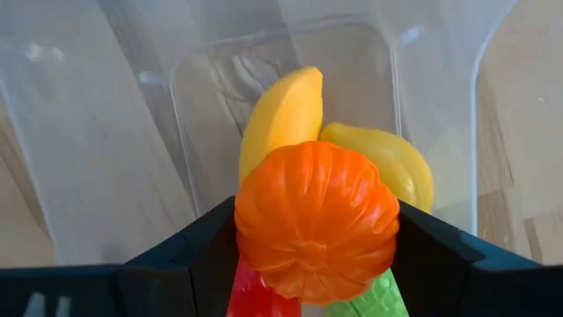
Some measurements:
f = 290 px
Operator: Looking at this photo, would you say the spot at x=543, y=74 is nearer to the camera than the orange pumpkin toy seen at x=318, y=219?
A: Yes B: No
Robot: B
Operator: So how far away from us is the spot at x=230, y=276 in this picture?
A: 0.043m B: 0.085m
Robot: B
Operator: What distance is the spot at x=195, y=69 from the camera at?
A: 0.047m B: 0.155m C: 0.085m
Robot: B
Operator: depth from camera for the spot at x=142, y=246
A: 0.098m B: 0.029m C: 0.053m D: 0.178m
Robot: D
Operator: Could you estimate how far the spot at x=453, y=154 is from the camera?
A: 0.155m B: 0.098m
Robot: A
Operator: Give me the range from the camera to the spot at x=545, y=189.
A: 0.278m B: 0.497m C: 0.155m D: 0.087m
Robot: C
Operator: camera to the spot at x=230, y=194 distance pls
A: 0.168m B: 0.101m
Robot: A
